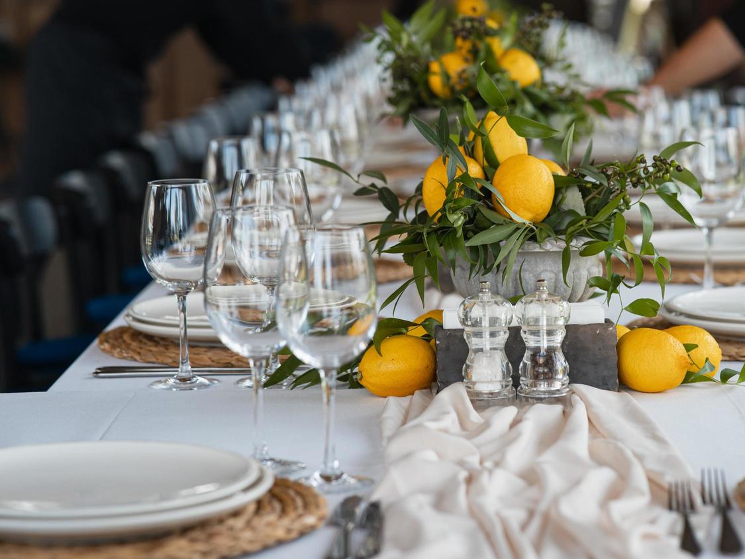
<question>Estimate depth: the dark stone tray.</question>
<answer>Approx. 1.81 m.</answer>
<question>Compare the spot at [39, 408] with the spot at [144, 455]: which one is closer to the camera?</question>
<answer>The spot at [144, 455].</answer>
<question>Not the pixel distance, the real one: how far is the wine glass at [328, 318] from the dark stone tray at [575, 345]?</question>
<answer>Approx. 0.33 m.</answer>
<question>Please determine whether the spot at [83, 409] is closer to the camera than the wine glass at [328, 318].</question>
<answer>No.</answer>
<question>How far off is the spot at [304, 253] from whoever took this picture?</question>
<answer>Approx. 1.57 m.</answer>
